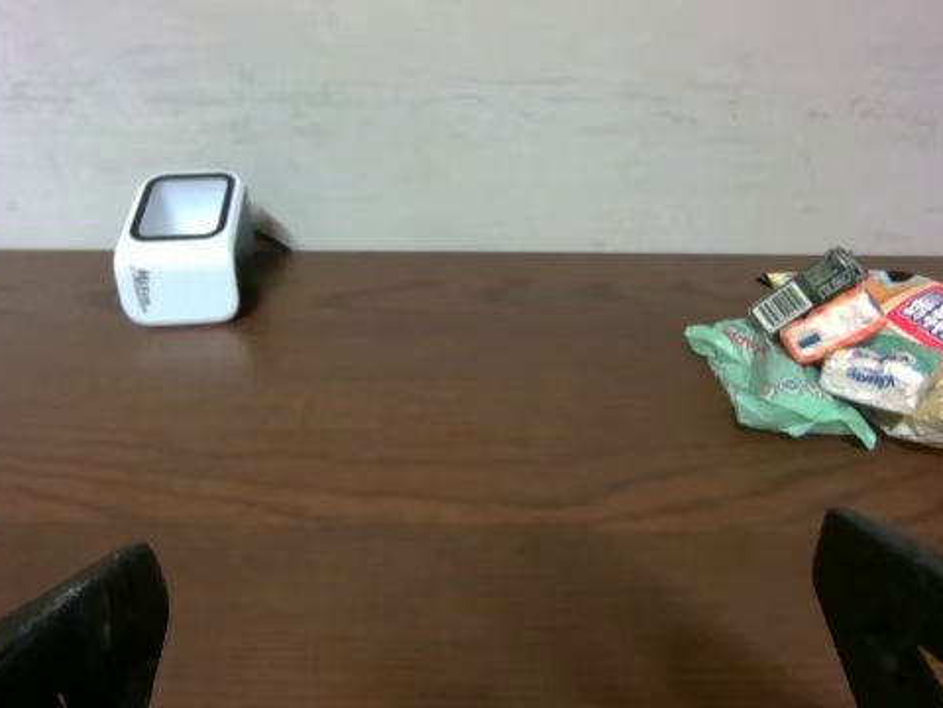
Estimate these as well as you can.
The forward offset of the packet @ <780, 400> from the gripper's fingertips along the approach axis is 9.9in.
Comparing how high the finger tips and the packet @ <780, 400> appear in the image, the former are lower.
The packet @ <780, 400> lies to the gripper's right.
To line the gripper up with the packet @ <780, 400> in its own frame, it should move 7.0in to the right and 4.2in down.
